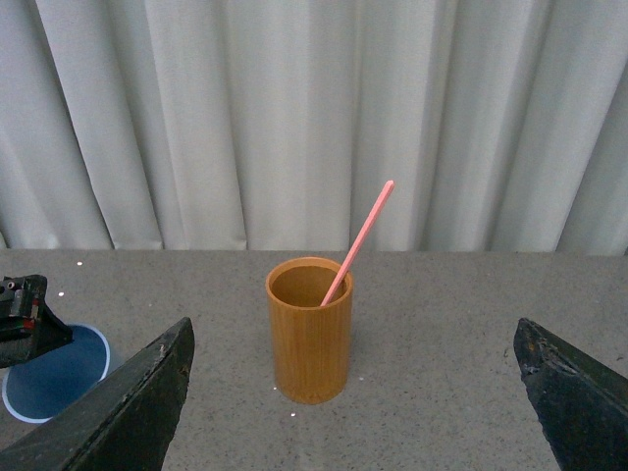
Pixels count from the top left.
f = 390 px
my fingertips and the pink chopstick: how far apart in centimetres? 26.8 cm in a straight line.
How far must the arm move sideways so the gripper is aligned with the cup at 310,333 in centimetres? Close to 1.2 cm left.
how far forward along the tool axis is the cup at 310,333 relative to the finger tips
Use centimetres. 18.4 cm.
